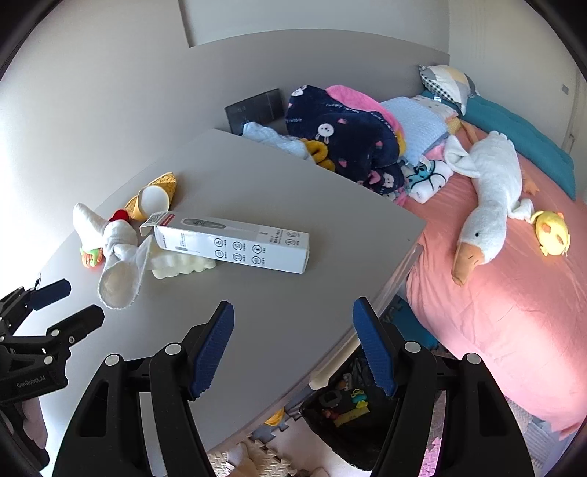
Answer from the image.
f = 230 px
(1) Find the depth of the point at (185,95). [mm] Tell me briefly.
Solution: 370 millimetres or so.
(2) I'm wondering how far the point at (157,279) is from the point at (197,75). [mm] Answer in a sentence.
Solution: I get 436 millimetres.
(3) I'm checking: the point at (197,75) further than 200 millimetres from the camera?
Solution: yes
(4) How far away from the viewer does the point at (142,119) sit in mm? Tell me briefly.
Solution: About 332 millimetres.
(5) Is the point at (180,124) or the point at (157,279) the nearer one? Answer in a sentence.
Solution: The point at (157,279) is closest.
